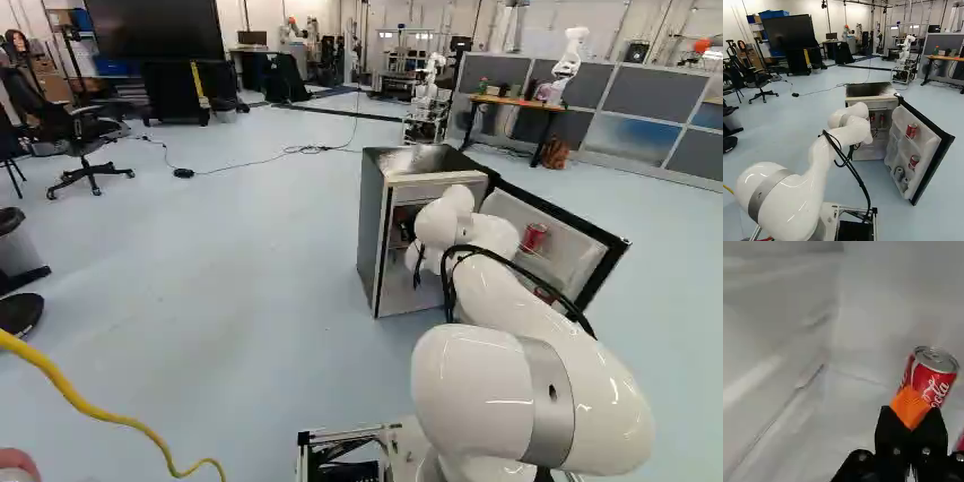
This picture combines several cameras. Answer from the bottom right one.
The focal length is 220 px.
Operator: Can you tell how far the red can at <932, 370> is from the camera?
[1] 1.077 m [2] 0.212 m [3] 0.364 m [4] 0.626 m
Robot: [2]
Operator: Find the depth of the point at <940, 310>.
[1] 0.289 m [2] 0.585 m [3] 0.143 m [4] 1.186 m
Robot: [1]
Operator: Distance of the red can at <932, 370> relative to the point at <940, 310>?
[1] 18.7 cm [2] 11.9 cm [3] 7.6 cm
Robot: [2]
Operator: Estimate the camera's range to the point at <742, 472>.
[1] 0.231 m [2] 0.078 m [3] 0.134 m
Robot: [1]
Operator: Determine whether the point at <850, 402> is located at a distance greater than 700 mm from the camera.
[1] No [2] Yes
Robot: [1]
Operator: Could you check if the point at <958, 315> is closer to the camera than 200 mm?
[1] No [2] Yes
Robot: [1]
